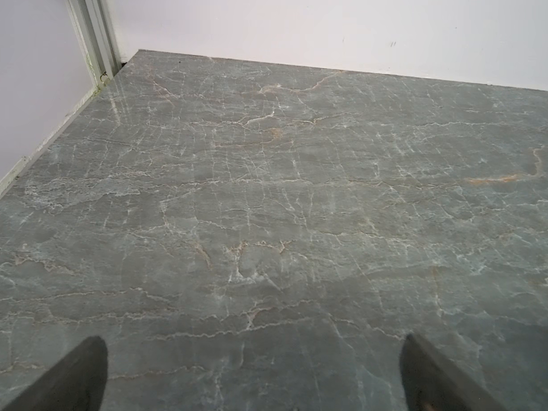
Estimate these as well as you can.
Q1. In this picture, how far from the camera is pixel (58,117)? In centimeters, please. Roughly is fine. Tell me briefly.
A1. Maybe 34 cm.

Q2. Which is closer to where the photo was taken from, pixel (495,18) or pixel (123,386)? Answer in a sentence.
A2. Pretty sure it's pixel (123,386).

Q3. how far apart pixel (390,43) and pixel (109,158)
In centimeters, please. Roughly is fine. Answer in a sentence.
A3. That's roughly 39 cm.

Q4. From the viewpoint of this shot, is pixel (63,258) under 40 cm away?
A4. yes

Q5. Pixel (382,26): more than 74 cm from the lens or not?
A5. no

